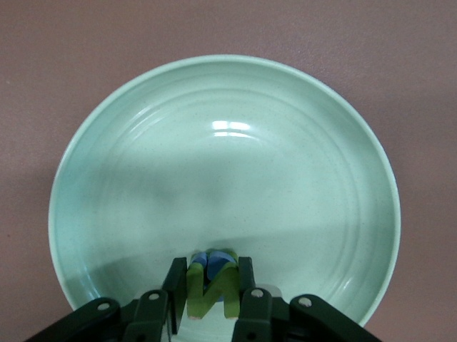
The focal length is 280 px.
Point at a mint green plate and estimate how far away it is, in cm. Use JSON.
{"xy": [229, 151], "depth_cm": 16.8}
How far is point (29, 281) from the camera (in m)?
0.18
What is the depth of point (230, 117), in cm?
16.4
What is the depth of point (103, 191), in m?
0.17
